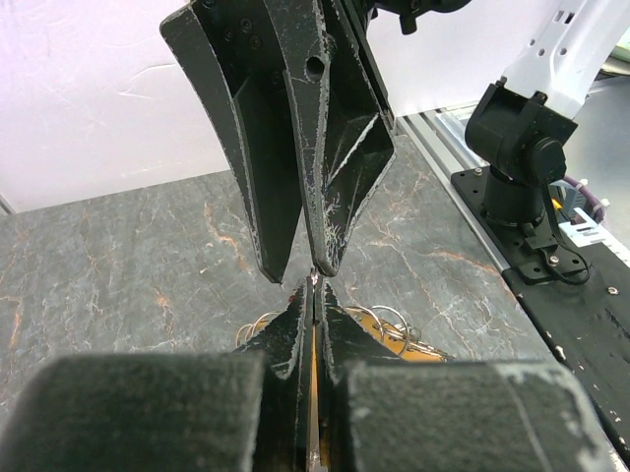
Which of these is closer to the viewer: the point at (67, 237) or the point at (420, 340)?
A. the point at (67, 237) B. the point at (420, 340)
Answer: B
the point at (271, 35) further from lens than the point at (602, 127)
A. No B. Yes
Answer: A
Between the point at (394, 45) and the point at (313, 83), which is further from where the shot was taken?
A. the point at (313, 83) B. the point at (394, 45)
Answer: B
Guess how far the point at (62, 222) is from the lens.
A. 117 cm B. 30 cm C. 60 cm D. 230 cm
Answer: C
